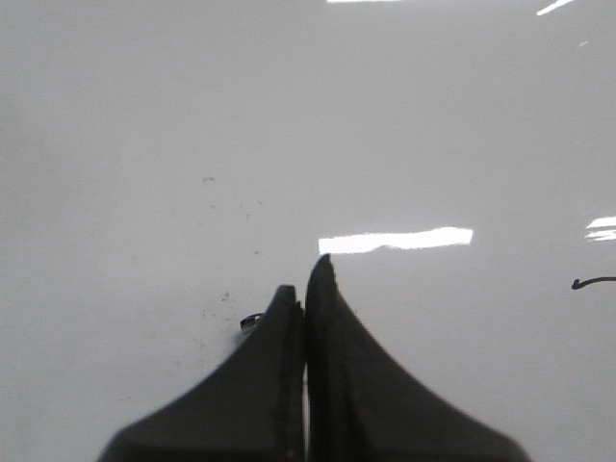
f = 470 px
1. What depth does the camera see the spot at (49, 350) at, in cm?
35.7 cm
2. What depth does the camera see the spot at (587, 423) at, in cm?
37.1 cm
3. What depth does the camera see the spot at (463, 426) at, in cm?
6.4 cm
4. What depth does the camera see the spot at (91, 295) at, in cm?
36.3 cm
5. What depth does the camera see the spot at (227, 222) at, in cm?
37.4 cm
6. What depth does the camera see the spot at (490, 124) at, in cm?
39.5 cm
